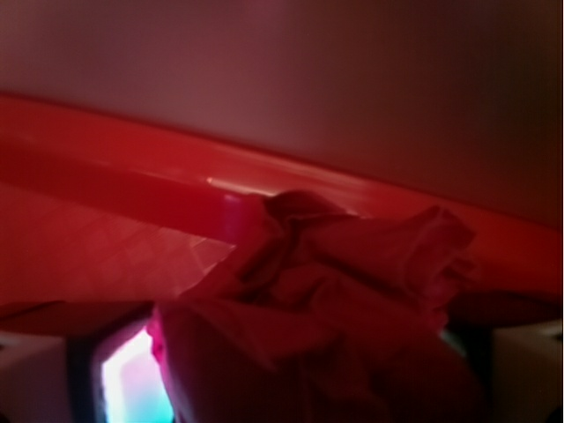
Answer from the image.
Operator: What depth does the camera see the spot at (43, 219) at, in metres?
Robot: 0.08 metres.
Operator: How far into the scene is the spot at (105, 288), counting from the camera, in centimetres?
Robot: 8 centimetres.
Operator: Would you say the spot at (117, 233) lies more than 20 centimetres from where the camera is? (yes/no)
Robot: No.
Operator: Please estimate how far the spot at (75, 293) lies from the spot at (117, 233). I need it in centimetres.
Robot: 2 centimetres.
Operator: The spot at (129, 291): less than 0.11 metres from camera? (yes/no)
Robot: Yes.
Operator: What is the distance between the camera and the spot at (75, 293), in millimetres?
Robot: 77 millimetres.
